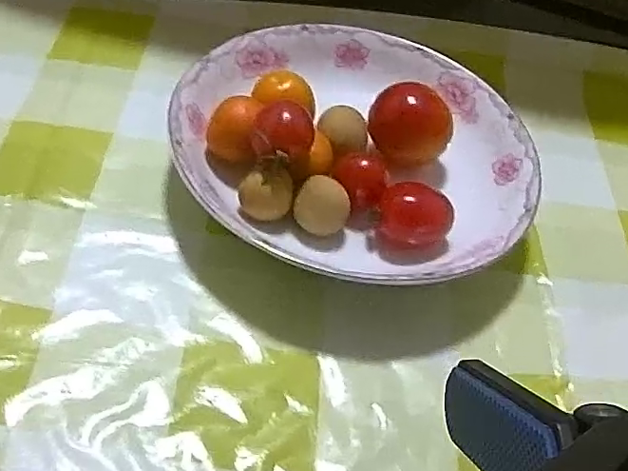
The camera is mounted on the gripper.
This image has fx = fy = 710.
> The flowered plate at x=490, y=170 vs the cherry tomato at x=411, y=119: which is smaller in real life?
the cherry tomato
> Would the cherry tomato at x=411, y=119 need to be nudged right or left to be horizontally centred in the image?
left
> Image-space vertical direction needed to move the small red tomato at x=416, y=217 onto the cherry tomato at x=411, y=119: up or down?
up
